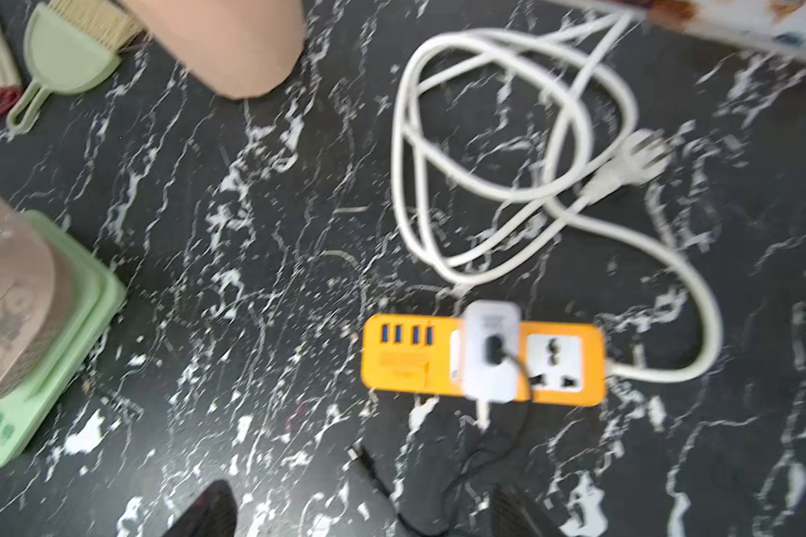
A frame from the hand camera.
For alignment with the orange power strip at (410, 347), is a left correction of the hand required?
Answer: no
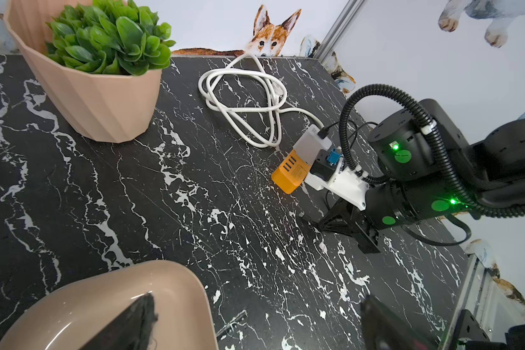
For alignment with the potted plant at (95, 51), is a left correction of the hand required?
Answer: yes
